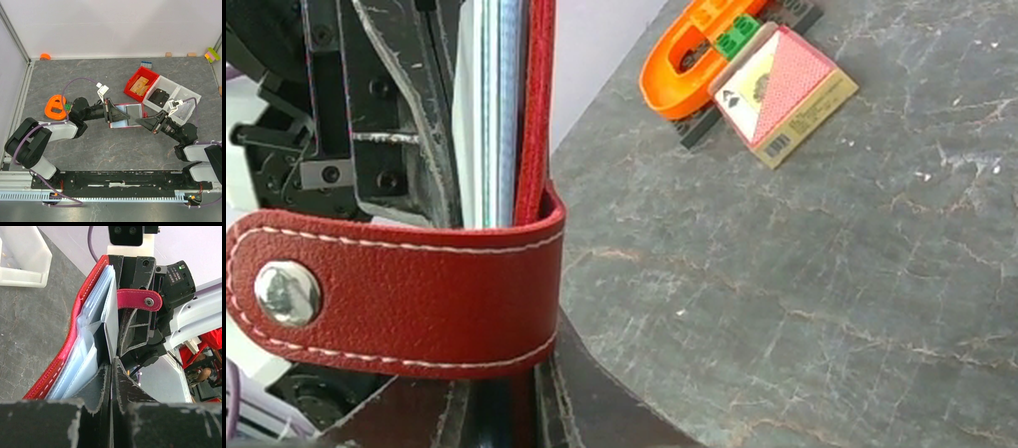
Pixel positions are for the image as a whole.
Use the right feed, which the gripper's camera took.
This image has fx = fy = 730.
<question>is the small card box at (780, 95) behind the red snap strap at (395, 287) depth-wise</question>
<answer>yes</answer>
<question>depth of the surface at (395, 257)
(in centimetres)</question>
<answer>~8.8 cm</answer>
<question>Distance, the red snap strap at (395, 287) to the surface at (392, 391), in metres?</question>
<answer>~0.014 m</answer>
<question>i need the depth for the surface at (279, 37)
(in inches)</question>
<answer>~11.5 in</answer>
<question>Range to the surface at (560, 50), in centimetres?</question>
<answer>~80.6 cm</answer>
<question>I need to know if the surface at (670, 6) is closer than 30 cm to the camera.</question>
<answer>no</answer>
